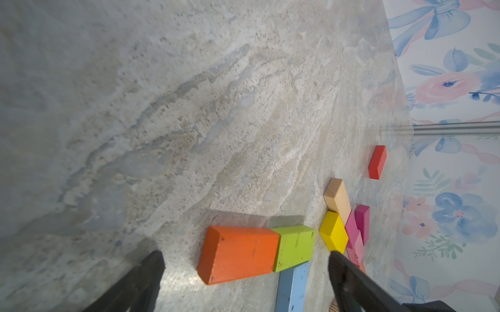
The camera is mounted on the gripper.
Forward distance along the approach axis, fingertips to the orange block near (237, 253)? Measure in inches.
0.5
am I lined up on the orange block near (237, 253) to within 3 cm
yes
